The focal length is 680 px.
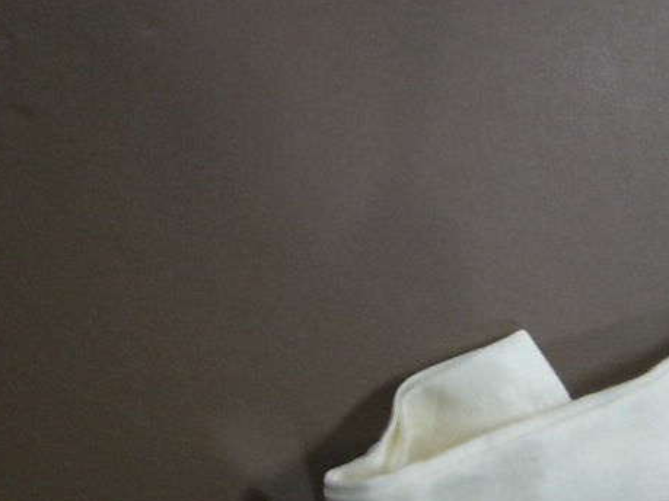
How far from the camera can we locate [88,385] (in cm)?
15.2

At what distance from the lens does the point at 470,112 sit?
17.3 cm

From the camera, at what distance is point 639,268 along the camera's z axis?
18.3 cm

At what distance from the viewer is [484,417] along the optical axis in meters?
0.16

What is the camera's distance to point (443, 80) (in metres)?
0.17

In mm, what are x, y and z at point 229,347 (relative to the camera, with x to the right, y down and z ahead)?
(-24, 23, 159)

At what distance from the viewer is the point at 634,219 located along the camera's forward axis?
0.600 feet

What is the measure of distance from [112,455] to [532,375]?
10.1cm

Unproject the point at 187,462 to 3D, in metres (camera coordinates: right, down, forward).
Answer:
(-0.034, 0.049, 0.157)

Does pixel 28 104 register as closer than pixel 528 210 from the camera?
Yes

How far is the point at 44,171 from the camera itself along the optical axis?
151mm

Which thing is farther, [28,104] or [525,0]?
[525,0]

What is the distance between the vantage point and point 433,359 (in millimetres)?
170

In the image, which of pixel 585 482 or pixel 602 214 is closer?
pixel 585 482

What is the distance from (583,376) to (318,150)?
9.2 cm

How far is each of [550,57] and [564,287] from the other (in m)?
0.06

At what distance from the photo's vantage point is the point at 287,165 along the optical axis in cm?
16.3

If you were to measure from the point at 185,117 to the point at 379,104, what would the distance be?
47 millimetres

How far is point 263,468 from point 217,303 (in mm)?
40

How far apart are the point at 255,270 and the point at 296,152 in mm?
30

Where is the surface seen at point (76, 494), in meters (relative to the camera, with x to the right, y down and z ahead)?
(-0.057, 0.054, 0.152)
